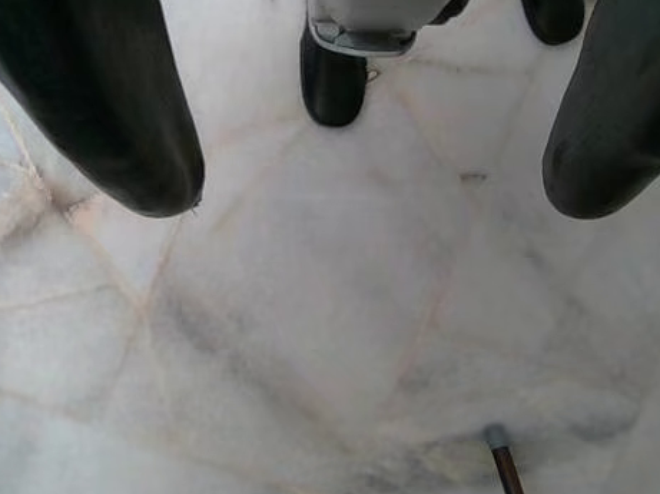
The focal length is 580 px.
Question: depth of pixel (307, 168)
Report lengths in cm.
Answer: 63.7 cm

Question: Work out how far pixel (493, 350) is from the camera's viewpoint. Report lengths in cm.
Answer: 67.2 cm

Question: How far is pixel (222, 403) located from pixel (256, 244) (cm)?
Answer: 17.9 cm

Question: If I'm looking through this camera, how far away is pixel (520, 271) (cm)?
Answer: 66.6 cm

